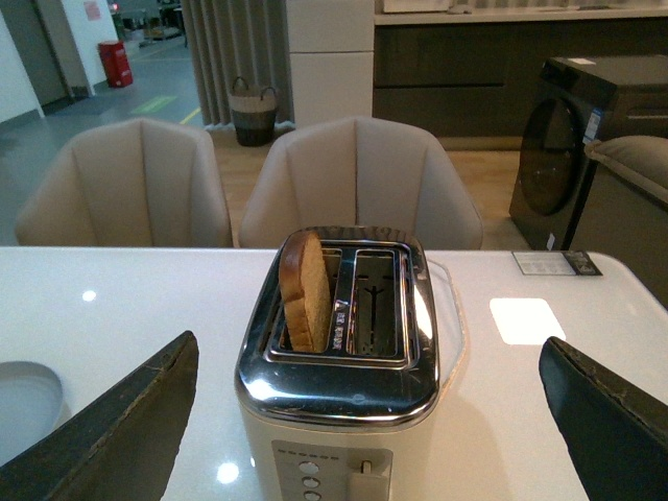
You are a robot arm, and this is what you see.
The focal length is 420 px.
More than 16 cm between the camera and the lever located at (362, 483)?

Yes

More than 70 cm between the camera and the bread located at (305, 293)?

No

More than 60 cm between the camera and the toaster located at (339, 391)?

No

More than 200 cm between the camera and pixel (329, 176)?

No

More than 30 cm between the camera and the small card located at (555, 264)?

Yes

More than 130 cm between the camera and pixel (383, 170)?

No

